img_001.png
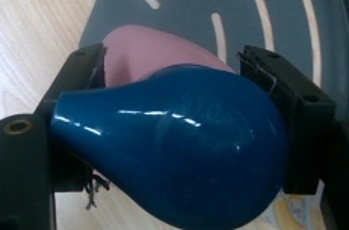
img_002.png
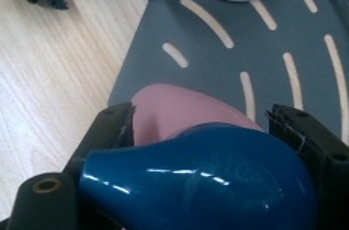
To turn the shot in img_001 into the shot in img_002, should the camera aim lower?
No.

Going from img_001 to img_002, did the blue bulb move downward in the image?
Yes.

